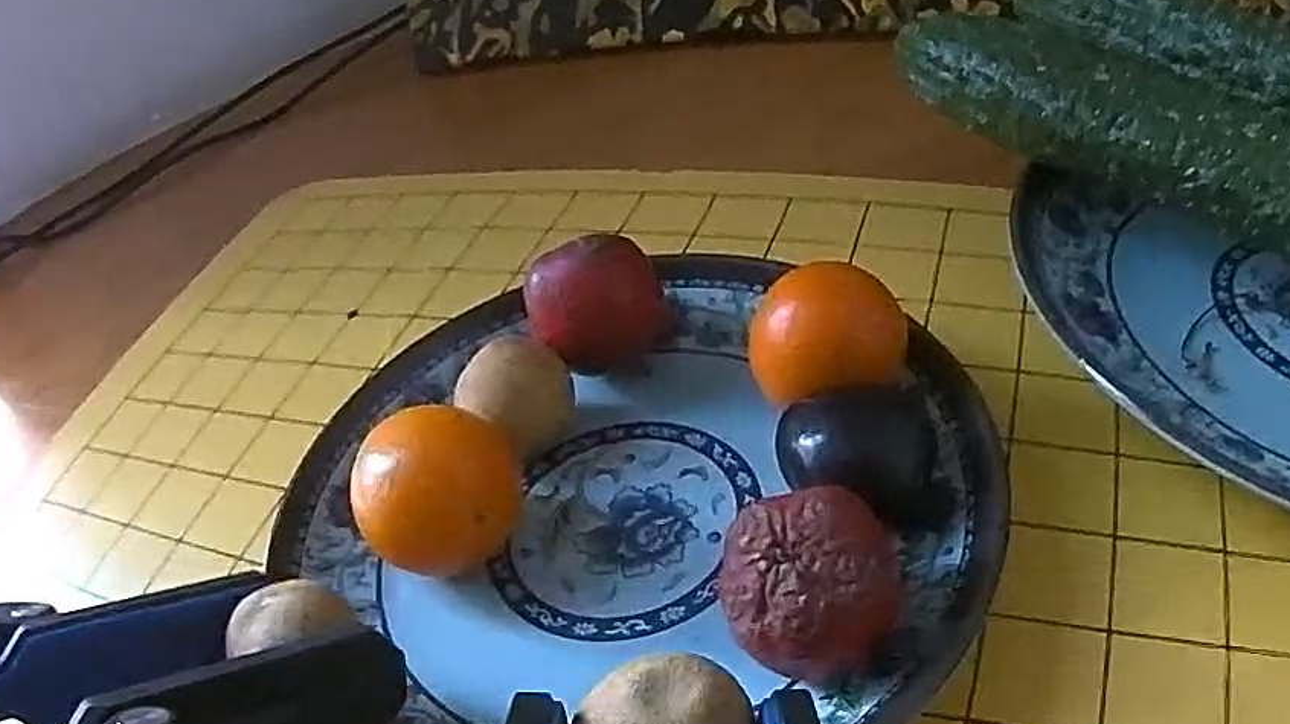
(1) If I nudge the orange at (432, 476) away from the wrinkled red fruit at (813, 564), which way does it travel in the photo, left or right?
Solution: left
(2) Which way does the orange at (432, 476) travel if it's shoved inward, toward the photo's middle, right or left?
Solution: right
